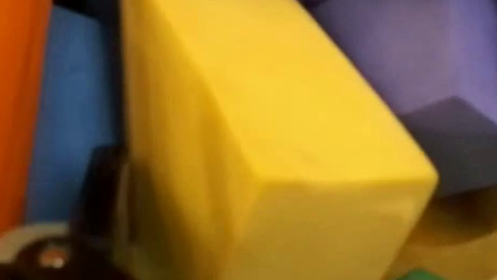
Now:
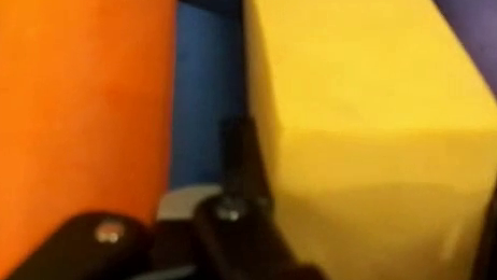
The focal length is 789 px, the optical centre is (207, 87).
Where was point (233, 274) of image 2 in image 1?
on the gripper
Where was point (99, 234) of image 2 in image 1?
on the gripper
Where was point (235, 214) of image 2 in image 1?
on the gripper
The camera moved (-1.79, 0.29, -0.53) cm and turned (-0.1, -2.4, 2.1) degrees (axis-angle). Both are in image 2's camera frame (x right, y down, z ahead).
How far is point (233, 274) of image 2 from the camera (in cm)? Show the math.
In image 1: it moves with the camera, so can't triangulate
Depth by eye ≈ 10.2 cm
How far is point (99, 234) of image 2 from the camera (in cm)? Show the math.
In image 1: it moves with the camera, so can't triangulate
Depth by eye ≈ 11.5 cm
